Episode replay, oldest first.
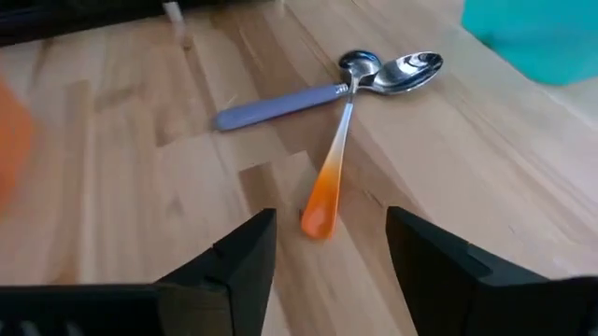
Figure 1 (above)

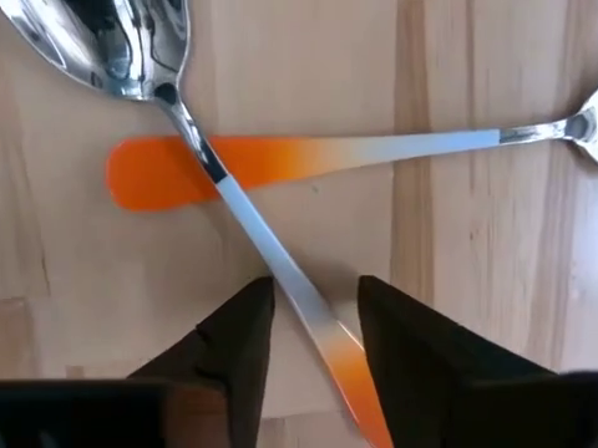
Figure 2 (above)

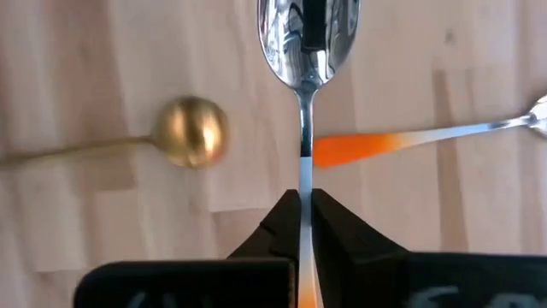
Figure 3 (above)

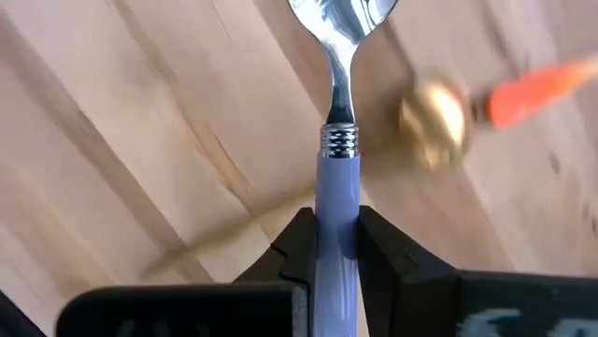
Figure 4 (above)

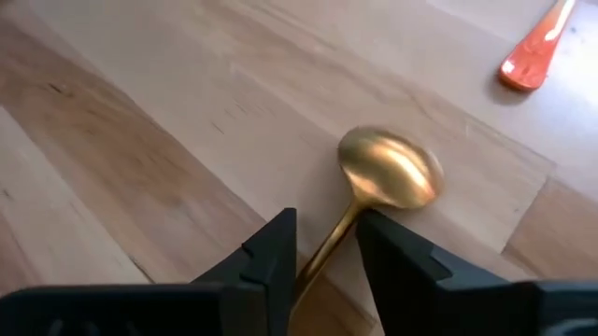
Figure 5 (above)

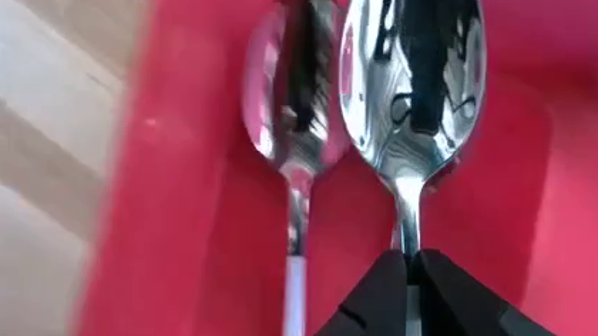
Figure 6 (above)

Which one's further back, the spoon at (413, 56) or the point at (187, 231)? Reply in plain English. That would be the point at (187, 231).
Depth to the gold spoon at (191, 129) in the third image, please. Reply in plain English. 16 cm from the camera.
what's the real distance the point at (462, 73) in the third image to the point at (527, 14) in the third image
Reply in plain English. I'd say 4 cm.
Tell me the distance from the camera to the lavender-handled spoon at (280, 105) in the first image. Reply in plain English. 21 cm from the camera.
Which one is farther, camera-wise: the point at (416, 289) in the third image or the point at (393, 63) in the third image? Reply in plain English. That's the point at (393, 63) in the third image.
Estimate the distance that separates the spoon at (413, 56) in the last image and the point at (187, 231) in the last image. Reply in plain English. Close to 9 cm.
